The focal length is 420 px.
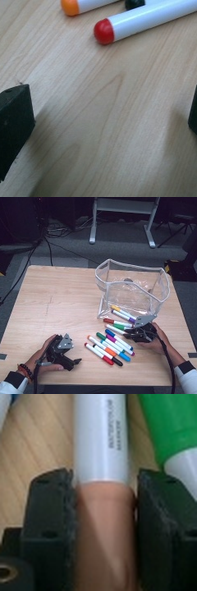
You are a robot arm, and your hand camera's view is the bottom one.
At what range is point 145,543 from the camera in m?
0.083

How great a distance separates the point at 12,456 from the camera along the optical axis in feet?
0.394

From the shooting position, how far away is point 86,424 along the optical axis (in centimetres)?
9.5

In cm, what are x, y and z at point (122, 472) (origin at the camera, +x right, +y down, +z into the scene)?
(0.5, -0.4, 9.2)

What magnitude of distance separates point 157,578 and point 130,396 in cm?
7.1

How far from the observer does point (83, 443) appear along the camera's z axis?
0.307 ft

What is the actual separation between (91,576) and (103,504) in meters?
0.015

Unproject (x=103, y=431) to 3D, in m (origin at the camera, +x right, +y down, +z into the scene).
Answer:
(0.001, -0.014, 0.094)

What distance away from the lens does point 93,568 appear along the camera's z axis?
0.082 metres

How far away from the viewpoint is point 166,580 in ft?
0.238

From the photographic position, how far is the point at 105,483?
89 millimetres

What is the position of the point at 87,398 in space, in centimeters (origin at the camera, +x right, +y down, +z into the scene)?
(-0.3, -2.2, 9.7)

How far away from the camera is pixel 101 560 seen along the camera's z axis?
0.271 feet

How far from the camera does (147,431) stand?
0.416ft
